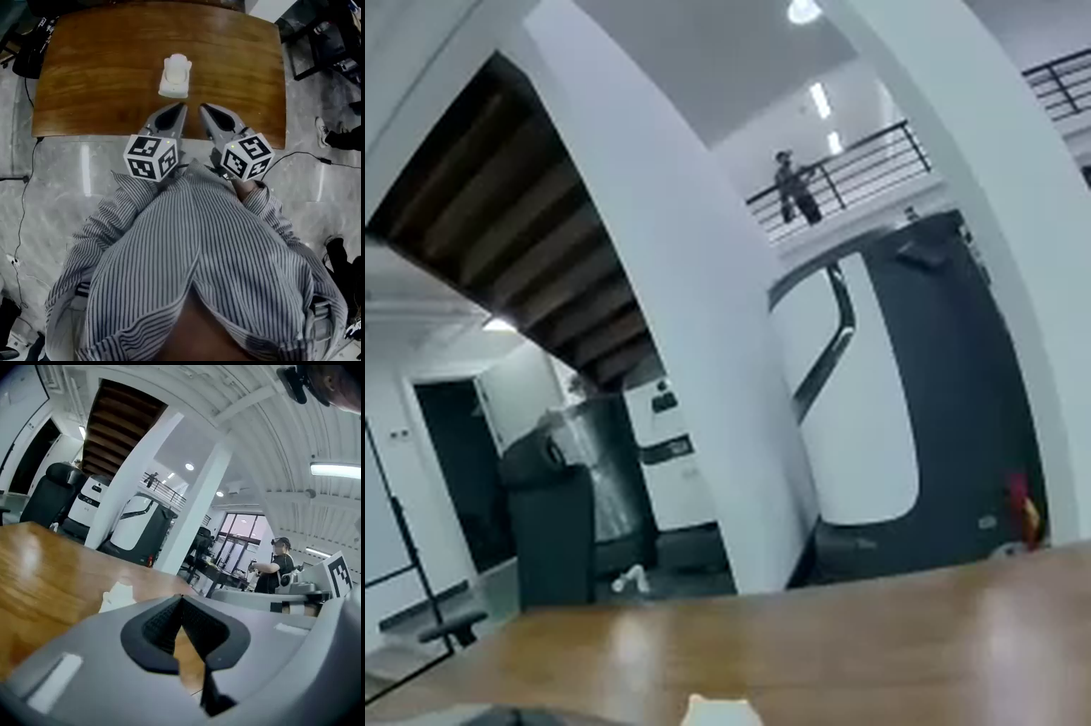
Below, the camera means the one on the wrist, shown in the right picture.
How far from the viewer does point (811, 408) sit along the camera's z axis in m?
1.445

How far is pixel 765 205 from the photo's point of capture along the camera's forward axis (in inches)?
261.46

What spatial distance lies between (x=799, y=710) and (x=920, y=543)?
1.069 m

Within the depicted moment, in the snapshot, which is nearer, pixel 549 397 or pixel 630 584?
pixel 630 584

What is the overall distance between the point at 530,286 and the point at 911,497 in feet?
7.475

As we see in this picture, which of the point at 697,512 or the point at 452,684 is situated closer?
the point at 452,684

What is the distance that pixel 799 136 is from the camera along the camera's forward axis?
20.152 ft

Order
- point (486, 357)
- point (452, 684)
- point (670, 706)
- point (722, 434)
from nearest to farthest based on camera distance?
point (670, 706), point (452, 684), point (722, 434), point (486, 357)

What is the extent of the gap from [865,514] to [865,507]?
0.027 m

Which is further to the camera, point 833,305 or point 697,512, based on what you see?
point 697,512

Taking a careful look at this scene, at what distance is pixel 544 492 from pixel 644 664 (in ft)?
2.539

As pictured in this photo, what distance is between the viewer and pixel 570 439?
222.9 centimetres

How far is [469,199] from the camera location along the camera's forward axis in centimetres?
205.0

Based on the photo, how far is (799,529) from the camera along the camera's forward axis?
1693mm

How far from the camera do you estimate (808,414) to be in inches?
57.47

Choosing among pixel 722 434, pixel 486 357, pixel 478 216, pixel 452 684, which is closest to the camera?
pixel 452 684

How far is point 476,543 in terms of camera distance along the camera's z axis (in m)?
2.967

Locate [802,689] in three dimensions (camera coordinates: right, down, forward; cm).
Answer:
(9.0, 27.1, 33.4)

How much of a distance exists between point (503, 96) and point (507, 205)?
634mm

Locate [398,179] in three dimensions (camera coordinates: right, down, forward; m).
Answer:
(-1.615, -1.134, 1.913)

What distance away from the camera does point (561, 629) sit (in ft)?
1.864

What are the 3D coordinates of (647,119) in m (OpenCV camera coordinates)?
(-0.332, -1.328, 2.365)

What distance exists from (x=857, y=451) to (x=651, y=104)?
2407mm
